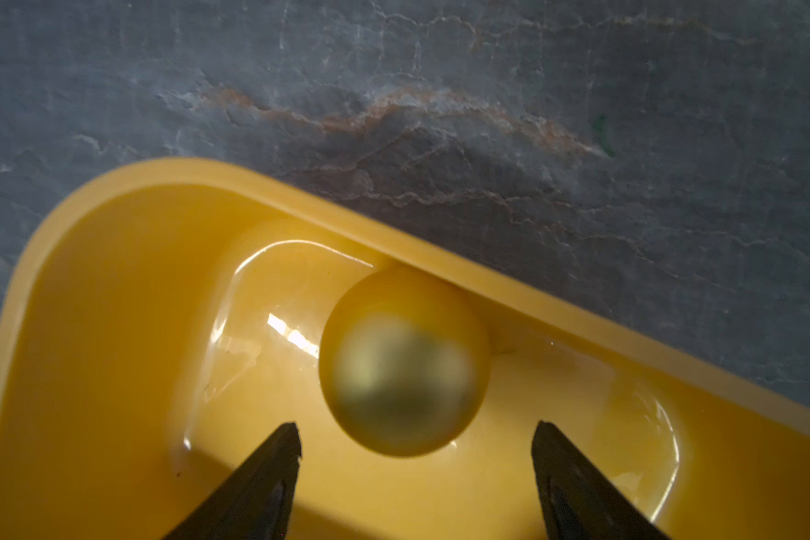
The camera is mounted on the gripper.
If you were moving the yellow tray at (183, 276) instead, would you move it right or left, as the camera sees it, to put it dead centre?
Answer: right
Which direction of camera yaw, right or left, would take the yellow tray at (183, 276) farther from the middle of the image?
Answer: right
